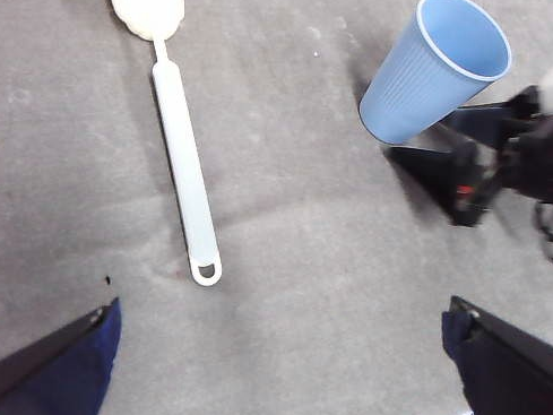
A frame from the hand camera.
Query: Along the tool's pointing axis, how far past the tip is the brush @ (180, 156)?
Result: approx. 227 mm
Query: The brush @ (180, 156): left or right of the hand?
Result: left
